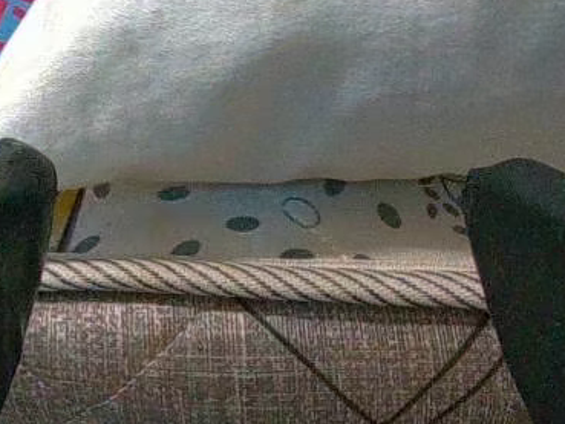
farther from viewpoint the point at (513,91) vs the point at (302,253): point at (302,253)
depth reading for the point at (509,8) (centimetres): 12.0
distance from camera to the point at (326,306) (centimetres): 15.5
distance between the point at (340,46) and the point at (509,8) (centimetres): 3.2
the point at (268,75) z-depth (centimetres): 12.4
depth at the point at (340,46) (centimetres): 12.0
